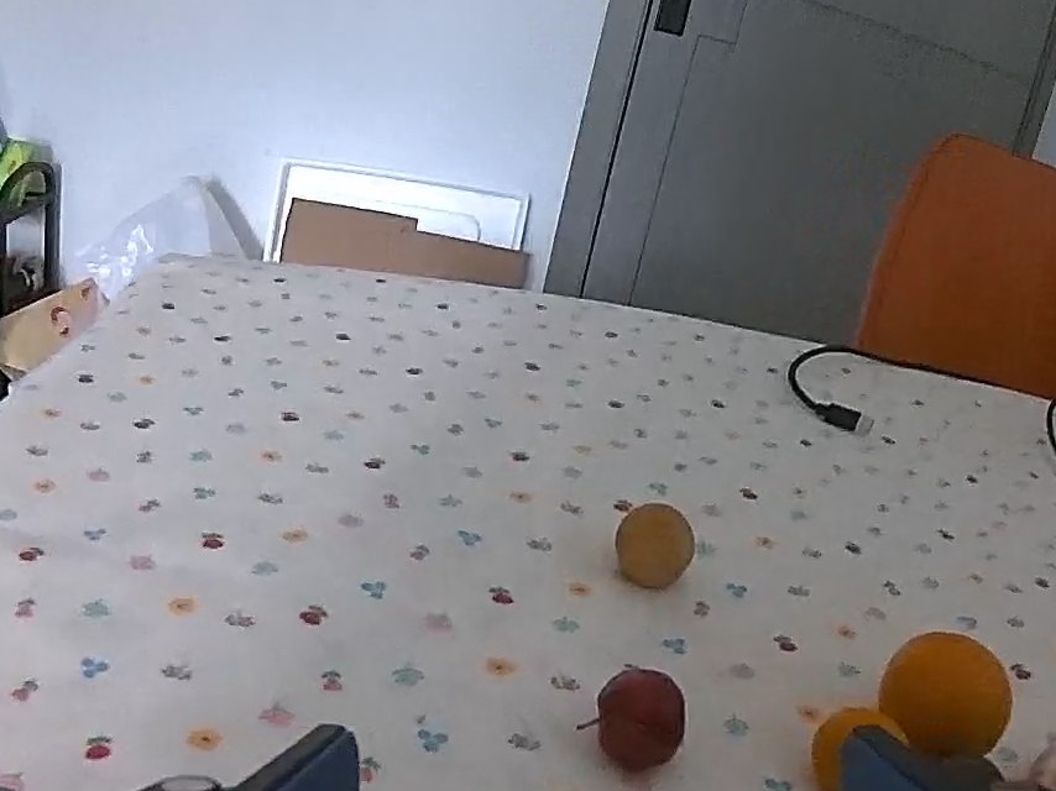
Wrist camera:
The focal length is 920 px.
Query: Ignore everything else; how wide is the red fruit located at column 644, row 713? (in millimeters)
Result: Around 21mm, I'd say.
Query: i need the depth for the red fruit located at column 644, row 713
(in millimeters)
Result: Depth: 213mm.
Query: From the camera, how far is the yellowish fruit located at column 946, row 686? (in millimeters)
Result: Close to 229mm.
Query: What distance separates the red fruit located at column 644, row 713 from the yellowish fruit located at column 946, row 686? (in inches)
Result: About 3.2in, straight-line.
